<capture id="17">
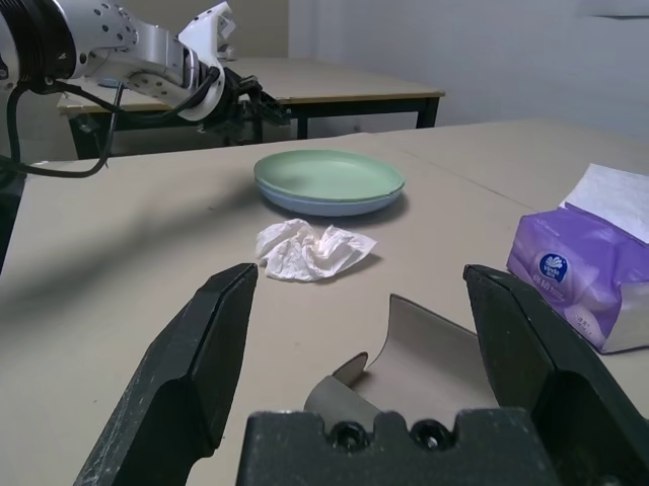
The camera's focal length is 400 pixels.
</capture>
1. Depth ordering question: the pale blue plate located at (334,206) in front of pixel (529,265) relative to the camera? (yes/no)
no
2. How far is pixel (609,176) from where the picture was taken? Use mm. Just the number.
342
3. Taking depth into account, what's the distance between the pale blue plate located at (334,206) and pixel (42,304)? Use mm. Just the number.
272
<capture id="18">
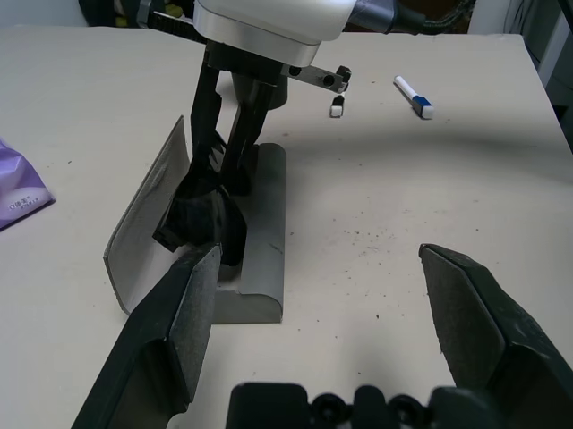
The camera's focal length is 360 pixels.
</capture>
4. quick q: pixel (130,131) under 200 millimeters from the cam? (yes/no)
no
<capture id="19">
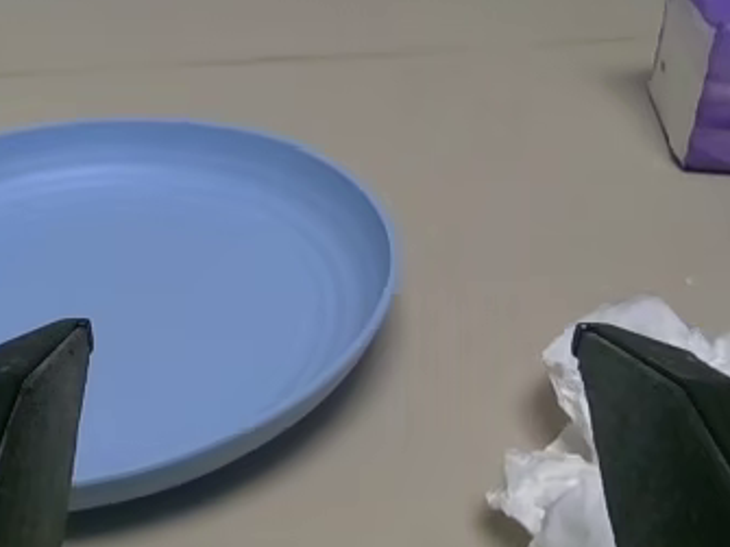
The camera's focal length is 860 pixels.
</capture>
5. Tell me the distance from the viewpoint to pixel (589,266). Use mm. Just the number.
285
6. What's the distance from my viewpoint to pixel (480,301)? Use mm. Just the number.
267
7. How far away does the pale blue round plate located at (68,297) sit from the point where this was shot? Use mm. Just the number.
253
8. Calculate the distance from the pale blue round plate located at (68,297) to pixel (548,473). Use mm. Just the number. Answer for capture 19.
150
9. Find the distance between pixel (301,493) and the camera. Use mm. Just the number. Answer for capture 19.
198
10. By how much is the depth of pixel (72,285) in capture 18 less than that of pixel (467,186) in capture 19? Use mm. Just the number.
116
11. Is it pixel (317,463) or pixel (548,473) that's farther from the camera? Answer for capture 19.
pixel (317,463)
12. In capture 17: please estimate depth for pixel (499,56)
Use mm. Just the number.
1564
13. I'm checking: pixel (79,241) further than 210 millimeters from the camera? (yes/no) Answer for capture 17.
yes
